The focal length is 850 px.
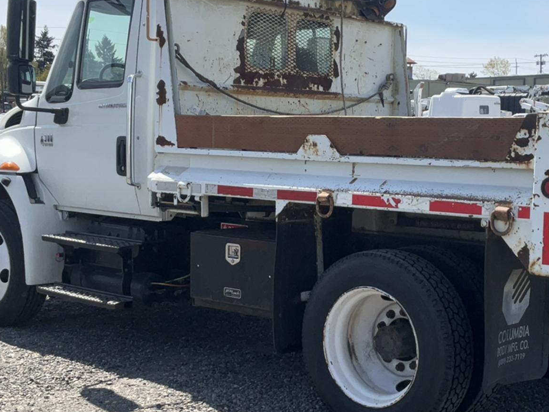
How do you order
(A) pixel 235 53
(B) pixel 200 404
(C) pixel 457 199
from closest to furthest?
1. (C) pixel 457 199
2. (B) pixel 200 404
3. (A) pixel 235 53

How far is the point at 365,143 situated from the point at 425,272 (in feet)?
2.50

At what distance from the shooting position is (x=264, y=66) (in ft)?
21.2

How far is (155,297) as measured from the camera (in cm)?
622

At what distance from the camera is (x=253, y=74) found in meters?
6.40

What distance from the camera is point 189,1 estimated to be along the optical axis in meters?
6.05

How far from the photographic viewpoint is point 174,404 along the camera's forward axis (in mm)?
5120

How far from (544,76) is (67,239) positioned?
123ft

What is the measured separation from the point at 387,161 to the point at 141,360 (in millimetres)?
2683

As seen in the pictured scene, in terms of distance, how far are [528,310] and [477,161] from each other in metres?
0.83

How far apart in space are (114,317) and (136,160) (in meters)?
2.07

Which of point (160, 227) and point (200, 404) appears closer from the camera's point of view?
point (200, 404)

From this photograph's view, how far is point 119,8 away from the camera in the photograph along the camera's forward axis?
20.2 feet

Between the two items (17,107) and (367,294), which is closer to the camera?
(367,294)

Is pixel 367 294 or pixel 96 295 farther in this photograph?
pixel 96 295

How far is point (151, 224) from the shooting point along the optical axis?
6392 millimetres

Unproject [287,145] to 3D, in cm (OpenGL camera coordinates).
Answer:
(8, 35, -495)

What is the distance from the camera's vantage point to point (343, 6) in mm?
6850

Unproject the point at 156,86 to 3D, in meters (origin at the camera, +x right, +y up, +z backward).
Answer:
(-0.80, 0.81, -5.89)

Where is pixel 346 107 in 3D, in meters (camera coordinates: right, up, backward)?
(0.58, 0.80, -6.93)

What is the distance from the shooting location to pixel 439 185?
4195 millimetres

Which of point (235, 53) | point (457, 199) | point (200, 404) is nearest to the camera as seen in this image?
point (457, 199)

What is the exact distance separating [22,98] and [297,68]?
6.77 feet
